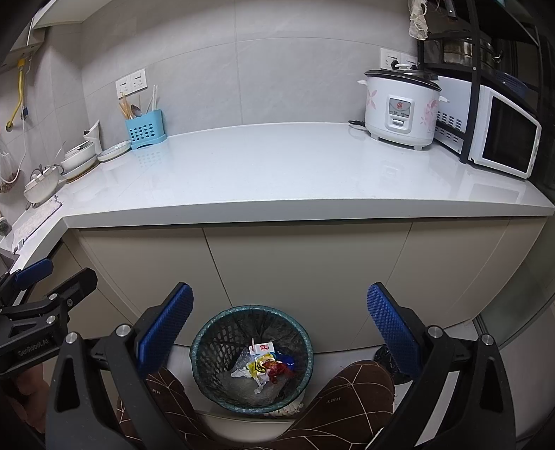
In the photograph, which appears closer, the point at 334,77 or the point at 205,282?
the point at 205,282

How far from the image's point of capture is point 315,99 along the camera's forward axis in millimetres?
674

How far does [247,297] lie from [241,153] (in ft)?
1.132

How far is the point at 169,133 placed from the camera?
0.755 metres

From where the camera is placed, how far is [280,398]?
1.220ft

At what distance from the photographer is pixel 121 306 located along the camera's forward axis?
1.892ft

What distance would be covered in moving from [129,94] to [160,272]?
76.4cm

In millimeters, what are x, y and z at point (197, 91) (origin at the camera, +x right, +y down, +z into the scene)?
(-299, -496, 657)

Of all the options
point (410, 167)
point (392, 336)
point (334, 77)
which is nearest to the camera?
point (392, 336)

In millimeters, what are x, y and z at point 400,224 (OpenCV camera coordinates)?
(221, -1, 344)

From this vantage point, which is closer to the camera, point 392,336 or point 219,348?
point 392,336

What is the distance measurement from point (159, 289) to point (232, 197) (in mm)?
376

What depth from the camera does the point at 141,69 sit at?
565 mm

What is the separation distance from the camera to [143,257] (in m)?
0.427

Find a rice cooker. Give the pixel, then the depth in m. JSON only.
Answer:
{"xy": [399, 109], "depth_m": 0.434}

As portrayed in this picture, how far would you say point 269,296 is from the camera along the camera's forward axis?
491 mm

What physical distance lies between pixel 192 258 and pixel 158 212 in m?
0.131

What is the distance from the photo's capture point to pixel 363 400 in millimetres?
277

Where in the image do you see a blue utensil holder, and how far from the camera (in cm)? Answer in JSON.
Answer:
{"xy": [145, 130], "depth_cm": 66.6}

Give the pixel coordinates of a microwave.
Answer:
[502, 136]
